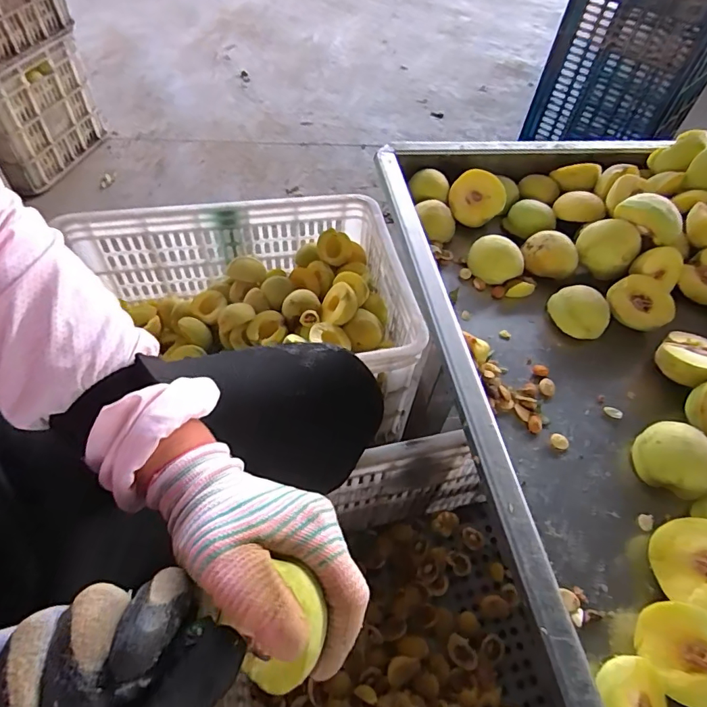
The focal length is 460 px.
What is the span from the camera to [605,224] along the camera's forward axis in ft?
1.697

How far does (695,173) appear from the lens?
541 millimetres

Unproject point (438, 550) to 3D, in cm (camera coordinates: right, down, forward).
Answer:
(12.8, 29.7, 70.2)

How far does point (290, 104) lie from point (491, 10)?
141.7cm

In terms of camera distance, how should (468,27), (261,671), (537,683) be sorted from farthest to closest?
(468,27) → (537,683) → (261,671)

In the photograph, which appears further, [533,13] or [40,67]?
[533,13]

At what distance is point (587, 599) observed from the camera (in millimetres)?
329

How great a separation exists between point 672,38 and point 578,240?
785 mm

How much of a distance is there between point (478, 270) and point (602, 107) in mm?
927

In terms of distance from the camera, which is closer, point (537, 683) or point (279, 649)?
point (279, 649)

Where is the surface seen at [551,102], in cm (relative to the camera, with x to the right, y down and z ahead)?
(51.5, -65.6, 118.6)

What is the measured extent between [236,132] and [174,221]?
32.40 inches

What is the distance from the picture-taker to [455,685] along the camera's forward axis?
1.971ft

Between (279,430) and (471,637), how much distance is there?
0.446 m

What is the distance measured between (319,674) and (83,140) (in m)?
1.461

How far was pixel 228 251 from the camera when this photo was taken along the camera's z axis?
83.4 centimetres

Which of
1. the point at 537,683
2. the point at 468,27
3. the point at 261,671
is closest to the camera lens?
the point at 261,671

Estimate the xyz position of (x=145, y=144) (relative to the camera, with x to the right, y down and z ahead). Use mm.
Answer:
(-606, -608, 1346)

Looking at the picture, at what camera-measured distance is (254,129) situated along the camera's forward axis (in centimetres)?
144.1

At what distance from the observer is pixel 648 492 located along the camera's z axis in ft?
1.262

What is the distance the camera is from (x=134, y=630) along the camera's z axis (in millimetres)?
196

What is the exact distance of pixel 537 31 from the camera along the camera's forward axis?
2120 millimetres

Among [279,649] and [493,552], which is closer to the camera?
[279,649]
